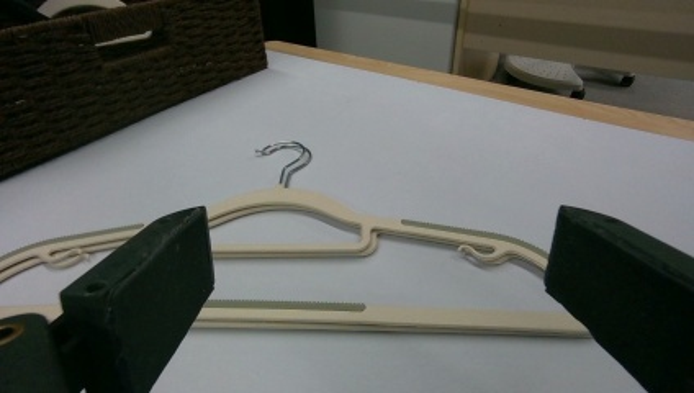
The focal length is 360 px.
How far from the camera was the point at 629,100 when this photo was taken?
1641 millimetres

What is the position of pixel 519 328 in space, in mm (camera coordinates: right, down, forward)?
(96, 74, 197)

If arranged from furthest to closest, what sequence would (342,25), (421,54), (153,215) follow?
(342,25) > (421,54) > (153,215)

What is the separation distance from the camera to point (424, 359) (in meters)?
0.19

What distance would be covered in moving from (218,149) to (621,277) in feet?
1.19

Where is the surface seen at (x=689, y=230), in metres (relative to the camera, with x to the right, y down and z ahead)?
(0.239, 0.024, 0.247)

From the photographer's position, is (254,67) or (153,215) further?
(254,67)

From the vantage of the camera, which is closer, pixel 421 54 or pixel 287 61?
pixel 287 61

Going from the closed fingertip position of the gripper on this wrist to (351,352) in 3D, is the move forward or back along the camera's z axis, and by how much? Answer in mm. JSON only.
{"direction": "forward", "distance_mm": 81}

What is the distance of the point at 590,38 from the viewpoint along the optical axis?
1185mm

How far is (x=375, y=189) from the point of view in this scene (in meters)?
0.30

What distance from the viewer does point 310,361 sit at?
19.2cm

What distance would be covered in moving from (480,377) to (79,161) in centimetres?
41.8

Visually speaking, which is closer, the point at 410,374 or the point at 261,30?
the point at 410,374

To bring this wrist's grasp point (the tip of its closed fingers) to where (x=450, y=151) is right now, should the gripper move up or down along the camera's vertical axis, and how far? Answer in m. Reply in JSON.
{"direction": "up", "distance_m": 0.050}

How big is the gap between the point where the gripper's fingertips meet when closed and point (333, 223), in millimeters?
165

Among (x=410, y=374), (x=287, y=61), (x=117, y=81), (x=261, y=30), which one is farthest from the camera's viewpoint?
(x=287, y=61)

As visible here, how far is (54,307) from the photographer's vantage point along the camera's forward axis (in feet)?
0.75

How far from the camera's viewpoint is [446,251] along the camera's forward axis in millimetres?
246

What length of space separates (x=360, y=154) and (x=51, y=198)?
287 mm

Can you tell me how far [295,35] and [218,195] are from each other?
4.097ft

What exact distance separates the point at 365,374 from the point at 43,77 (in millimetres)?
401

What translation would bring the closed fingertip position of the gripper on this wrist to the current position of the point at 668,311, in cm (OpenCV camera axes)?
(4.9, 1.4, -4.9)

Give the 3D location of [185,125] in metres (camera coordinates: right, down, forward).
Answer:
(-0.191, -0.084, 0.422)

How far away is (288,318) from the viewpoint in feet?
0.69

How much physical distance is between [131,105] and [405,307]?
39.2 cm

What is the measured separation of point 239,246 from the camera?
0.26 meters
